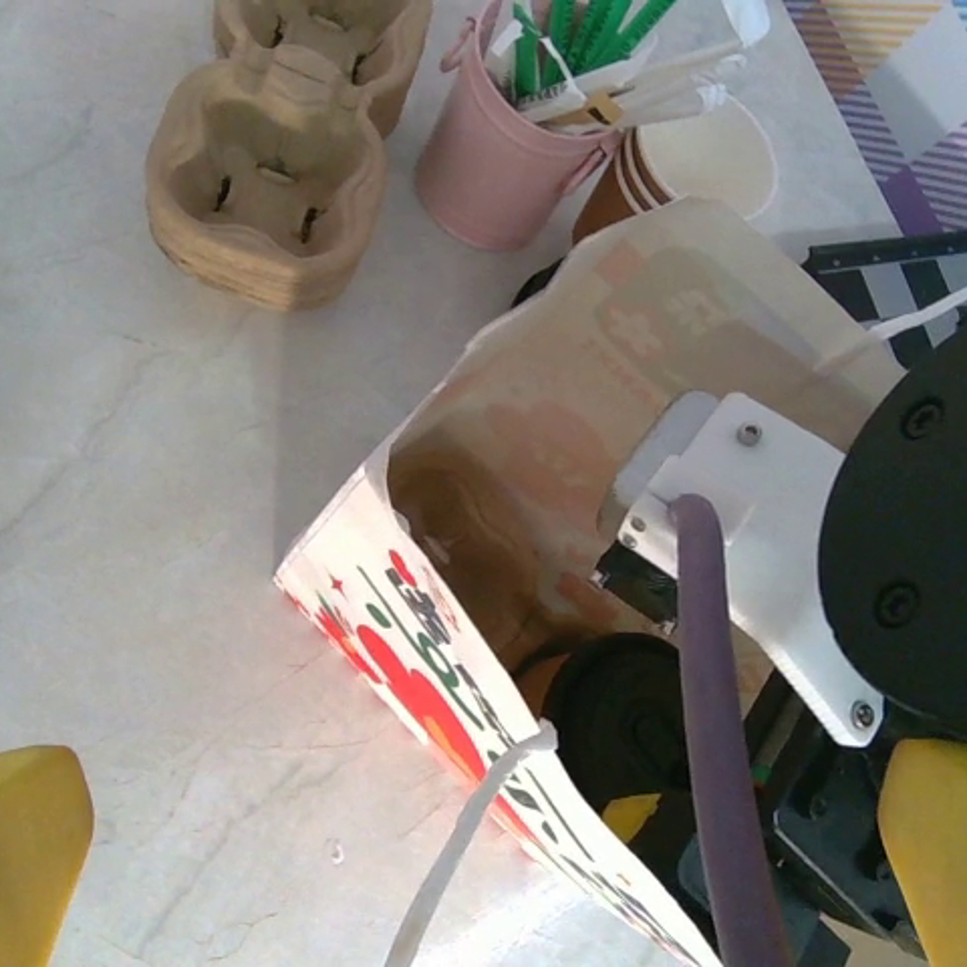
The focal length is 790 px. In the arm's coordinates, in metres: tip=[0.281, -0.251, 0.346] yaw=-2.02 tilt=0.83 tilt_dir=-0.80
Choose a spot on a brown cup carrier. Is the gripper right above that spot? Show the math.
Brown cup carrier: pixel (266, 156)
Going straight down, the gripper lands at: (243, 754)
Gap right in the picture ~ -0.018 m (measured parallel to the ground, though from here the point appears right of the landing spot)
Gap up in the picture ~ 0.298 m
Picture right, in the arm's axes = (cos(yaw), sin(yaw)) = (cos(-2.02), sin(-2.02)) = (-0.434, -0.901)
Picture up, in the arm's axes = (-sin(yaw), cos(yaw)) = (0.901, -0.434)
Move = gap right * picture right + gap up * picture up = -0.018 * (-0.434, -0.901) + 0.298 * (0.901, -0.434) = (0.276, -0.113) m
New position = tip + move = (0.281, -0.251) + (0.276, -0.113) = (0.557, -0.364) m
Distance to move = sqrt(0.276**2 + (-0.113)**2) = 0.298 m
Lined up (within 0.02 m)? 0.298 >= 0.02, so no
